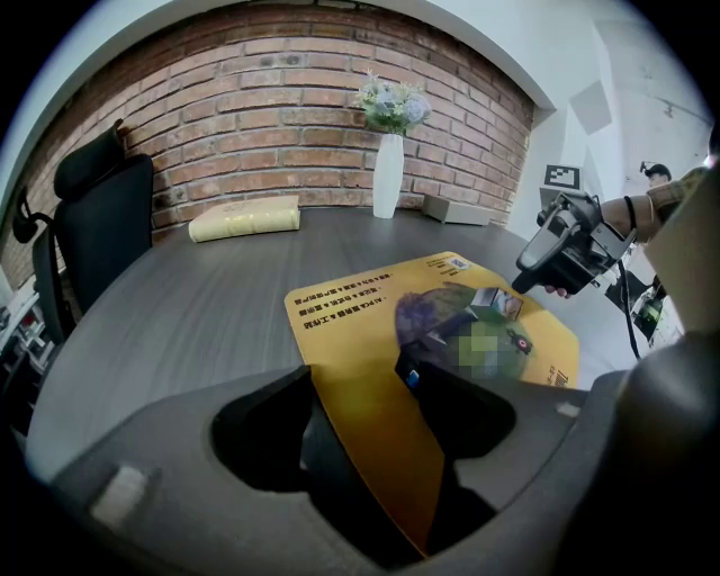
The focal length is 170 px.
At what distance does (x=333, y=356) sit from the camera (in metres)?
0.118

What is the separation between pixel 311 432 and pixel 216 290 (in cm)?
18.0

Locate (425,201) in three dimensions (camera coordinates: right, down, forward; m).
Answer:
(0.211, -0.282, 0.525)

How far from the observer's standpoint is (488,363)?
116 millimetres

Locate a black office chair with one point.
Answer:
(96, 214)

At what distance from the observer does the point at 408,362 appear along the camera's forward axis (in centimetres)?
11.7

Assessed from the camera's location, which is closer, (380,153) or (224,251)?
(224,251)

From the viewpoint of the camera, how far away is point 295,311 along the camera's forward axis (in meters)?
0.150

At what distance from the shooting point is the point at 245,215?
0.273m

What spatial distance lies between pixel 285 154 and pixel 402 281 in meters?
0.482

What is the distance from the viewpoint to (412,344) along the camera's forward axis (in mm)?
131

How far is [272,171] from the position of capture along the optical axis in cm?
39.8

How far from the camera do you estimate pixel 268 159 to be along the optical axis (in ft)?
1.229

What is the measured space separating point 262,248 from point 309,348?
0.210 m

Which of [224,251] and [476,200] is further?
[476,200]

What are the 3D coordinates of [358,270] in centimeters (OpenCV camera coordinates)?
(-0.7, -1.8, 21.6)

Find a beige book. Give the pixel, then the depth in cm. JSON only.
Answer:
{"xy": [244, 218], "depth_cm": 27.2}

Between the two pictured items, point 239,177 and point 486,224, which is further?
point 486,224

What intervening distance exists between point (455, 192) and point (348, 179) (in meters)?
0.433
